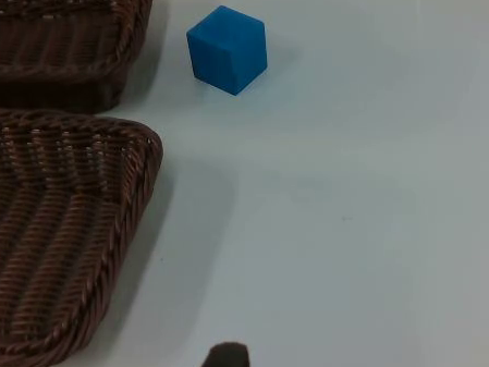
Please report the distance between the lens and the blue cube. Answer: About 553 millimeters
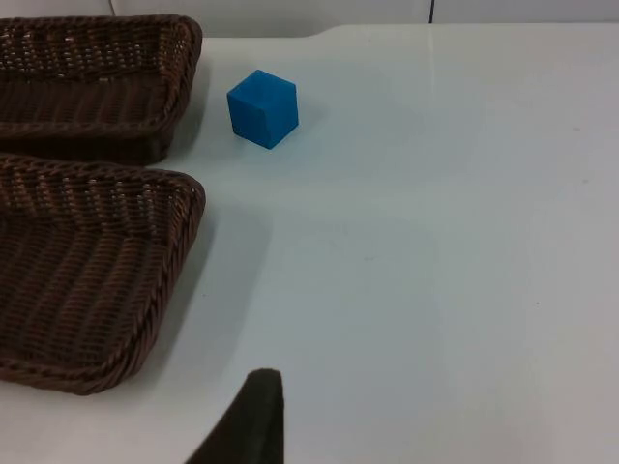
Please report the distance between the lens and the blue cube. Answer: About 552 millimeters
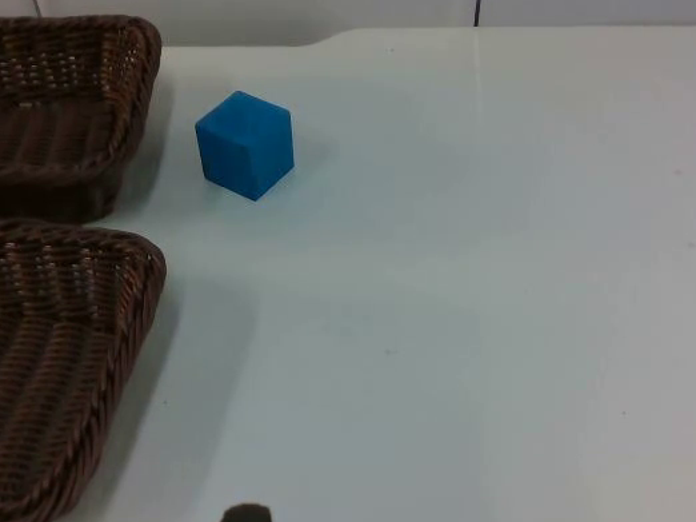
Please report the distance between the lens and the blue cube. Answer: About 552 millimeters
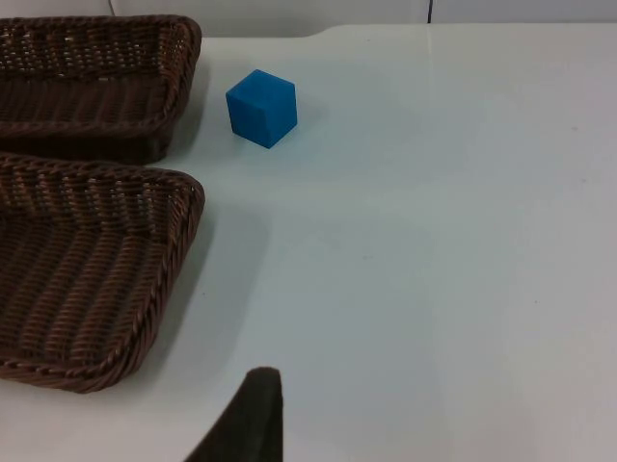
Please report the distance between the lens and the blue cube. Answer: About 551 millimeters
